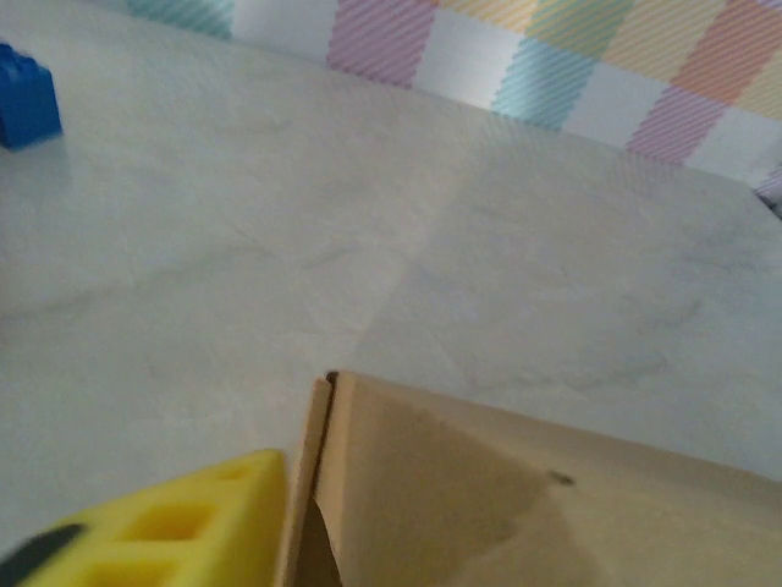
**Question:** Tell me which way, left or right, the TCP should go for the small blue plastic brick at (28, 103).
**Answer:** left

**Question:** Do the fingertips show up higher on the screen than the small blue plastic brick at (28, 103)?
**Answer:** no

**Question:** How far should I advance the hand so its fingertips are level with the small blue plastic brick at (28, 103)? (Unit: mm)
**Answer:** about 206 millimeters

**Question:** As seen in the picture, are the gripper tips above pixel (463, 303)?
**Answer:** no

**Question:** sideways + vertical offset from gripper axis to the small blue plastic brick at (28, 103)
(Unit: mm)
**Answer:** left: 191 millimeters; up: 53 millimeters

